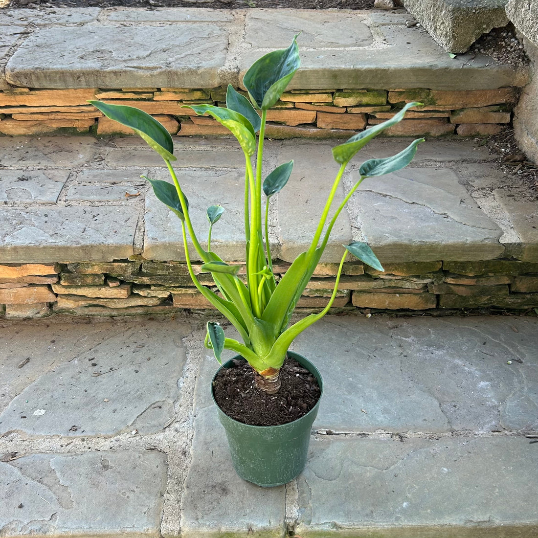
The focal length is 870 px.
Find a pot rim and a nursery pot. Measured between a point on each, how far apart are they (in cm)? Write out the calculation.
Pot rim: pixel (276, 425), depth ≈ 116.4 cm
Nursery pot: pixel (270, 441), depth ≈ 117.8 cm
Offset across the image ≈ 2.6 cm
Depth offset = 117.8 − 116.4 = 1.4 cm
Straight-line distance = √(offset across the image² + depth offset²) = √(2.6² + 1.4²) = 3.0 cm
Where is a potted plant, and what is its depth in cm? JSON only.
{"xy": [261, 284], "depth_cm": 112.5}
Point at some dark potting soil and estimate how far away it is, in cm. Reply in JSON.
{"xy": [261, 402], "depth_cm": 120.5}
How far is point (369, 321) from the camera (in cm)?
155.5
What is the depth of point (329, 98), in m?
1.72
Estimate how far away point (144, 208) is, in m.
1.54
